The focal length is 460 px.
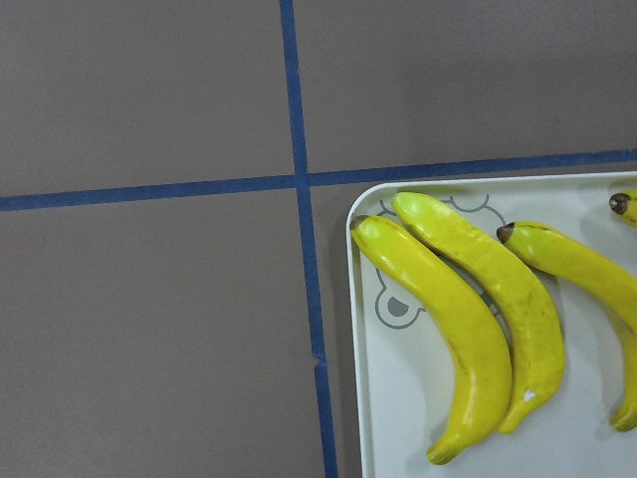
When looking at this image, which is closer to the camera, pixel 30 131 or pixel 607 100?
pixel 30 131

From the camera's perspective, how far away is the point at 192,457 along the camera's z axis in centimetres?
34.3

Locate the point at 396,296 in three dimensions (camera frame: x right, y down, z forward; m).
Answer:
(0.060, 0.042, 0.355)

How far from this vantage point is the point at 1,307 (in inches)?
12.89

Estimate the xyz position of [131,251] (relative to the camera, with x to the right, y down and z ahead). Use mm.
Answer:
(-136, 7, 336)

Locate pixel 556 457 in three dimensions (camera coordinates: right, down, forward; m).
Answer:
(0.191, 0.173, 0.370)

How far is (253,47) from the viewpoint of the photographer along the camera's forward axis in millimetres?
341

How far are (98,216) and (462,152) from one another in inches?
10.87

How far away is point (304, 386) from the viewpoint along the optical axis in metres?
0.350

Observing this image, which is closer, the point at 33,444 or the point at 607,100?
the point at 33,444

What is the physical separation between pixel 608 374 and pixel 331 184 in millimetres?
271

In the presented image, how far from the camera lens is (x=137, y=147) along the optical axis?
0.334 meters

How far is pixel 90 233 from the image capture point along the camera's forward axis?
1.091 ft

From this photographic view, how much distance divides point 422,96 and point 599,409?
28.8 centimetres

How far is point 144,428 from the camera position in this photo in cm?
33.9

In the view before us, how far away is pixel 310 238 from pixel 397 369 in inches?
4.78

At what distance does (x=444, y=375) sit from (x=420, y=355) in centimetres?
2.6

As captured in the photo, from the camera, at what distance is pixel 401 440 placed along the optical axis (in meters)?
0.357

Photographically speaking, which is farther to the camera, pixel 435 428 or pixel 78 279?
pixel 435 428

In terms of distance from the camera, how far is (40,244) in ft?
1.080

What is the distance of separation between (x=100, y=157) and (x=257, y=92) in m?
0.123
